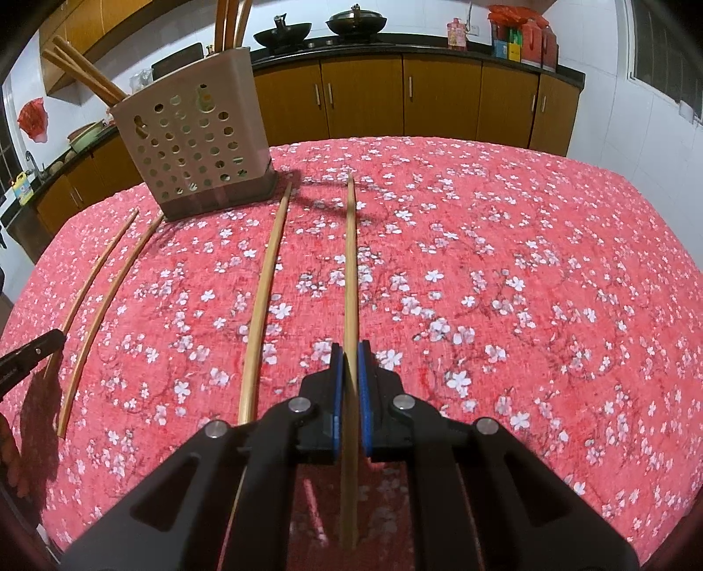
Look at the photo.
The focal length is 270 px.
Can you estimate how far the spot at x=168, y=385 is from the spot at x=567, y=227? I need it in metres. Estimated: 0.333 m.
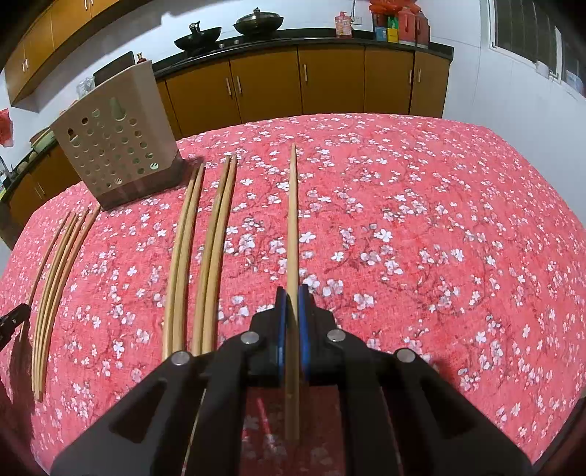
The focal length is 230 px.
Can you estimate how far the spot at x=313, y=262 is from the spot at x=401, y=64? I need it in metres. Estimated: 1.610 m.
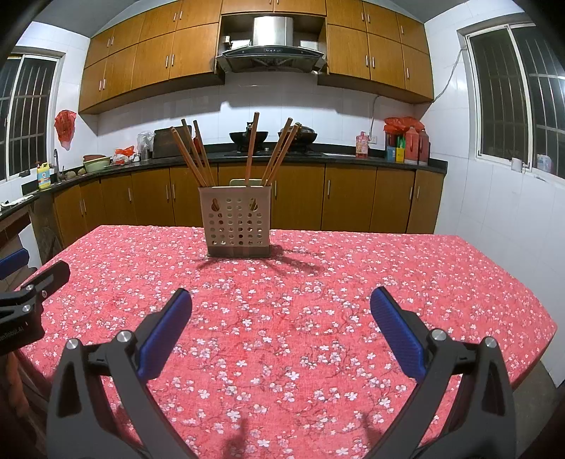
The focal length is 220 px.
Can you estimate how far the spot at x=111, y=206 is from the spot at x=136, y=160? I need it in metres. Estimated: 0.589 m.
